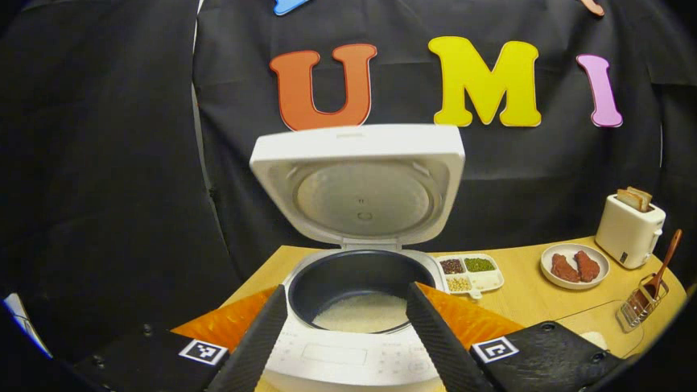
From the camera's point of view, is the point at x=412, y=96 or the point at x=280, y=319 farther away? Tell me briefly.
Looks like the point at x=412, y=96.

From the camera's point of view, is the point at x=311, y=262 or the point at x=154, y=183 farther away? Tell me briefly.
Looks like the point at x=154, y=183.

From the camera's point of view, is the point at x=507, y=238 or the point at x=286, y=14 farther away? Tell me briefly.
Looks like the point at x=507, y=238.

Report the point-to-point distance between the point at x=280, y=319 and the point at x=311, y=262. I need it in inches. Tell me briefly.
roughly 10.7 inches

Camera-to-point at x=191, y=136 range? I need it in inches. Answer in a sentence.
Its depth is about 27.7 inches.

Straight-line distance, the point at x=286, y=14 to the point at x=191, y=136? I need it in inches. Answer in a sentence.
I'd say 21.6 inches.

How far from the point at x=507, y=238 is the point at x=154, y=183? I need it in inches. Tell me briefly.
About 44.7 inches.

